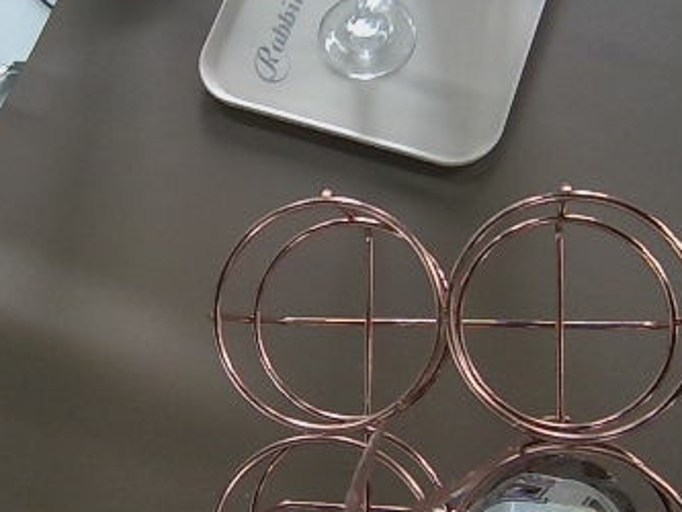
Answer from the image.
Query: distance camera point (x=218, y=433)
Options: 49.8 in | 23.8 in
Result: 23.8 in
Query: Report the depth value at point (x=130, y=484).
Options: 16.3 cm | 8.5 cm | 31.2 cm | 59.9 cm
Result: 59.9 cm
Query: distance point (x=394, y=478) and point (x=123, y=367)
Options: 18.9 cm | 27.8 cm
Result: 18.9 cm
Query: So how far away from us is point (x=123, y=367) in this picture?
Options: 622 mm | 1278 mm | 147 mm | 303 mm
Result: 622 mm
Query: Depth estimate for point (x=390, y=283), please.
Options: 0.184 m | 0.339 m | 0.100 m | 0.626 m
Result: 0.626 m
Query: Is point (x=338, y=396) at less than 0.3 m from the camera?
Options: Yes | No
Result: No
